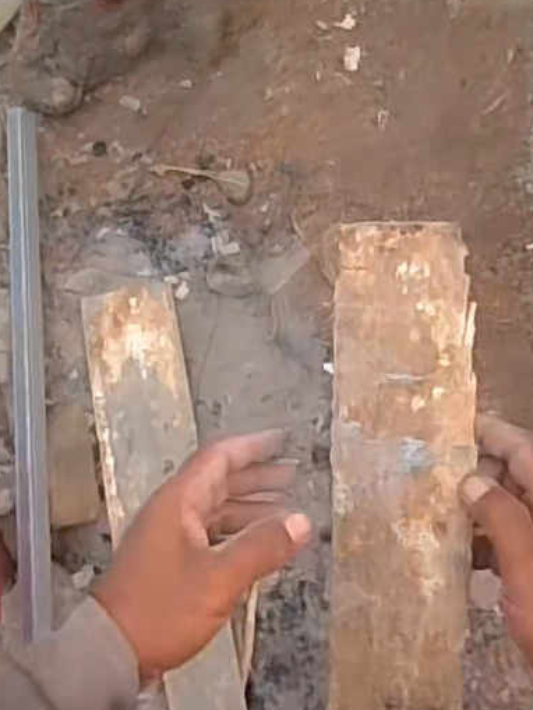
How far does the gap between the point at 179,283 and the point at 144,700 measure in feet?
2.194

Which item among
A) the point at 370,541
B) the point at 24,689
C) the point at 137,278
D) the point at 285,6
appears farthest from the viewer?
the point at 285,6

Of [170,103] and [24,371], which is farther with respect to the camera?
[170,103]

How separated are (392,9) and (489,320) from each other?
2.117 ft

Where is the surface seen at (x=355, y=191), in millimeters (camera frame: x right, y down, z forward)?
(162, -304, 1475)

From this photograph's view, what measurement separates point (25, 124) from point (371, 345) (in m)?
1.034

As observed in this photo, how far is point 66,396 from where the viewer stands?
54.02 inches

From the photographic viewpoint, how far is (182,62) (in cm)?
149.4

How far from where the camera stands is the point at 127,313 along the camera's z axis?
136.7 cm

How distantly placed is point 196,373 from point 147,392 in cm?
9.2

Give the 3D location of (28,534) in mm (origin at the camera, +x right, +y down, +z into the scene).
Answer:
(-359, 266, 1217)

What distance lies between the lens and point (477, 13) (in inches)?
62.52

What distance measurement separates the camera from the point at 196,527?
18.25 inches

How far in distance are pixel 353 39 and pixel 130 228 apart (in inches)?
22.97

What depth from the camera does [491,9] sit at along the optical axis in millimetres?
1598

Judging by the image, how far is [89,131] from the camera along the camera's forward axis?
4.875 ft

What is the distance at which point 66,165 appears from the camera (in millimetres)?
1467

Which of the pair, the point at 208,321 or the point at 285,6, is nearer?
the point at 208,321

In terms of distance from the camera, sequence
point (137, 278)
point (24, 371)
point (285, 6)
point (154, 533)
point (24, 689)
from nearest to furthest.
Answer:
1. point (24, 689)
2. point (154, 533)
3. point (24, 371)
4. point (137, 278)
5. point (285, 6)

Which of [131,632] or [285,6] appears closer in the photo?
[131,632]

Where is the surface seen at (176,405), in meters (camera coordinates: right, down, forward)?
(-0.152, 0.080, 1.350)

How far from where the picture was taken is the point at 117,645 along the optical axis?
1.368 feet

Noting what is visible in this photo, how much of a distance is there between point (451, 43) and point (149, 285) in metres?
0.781
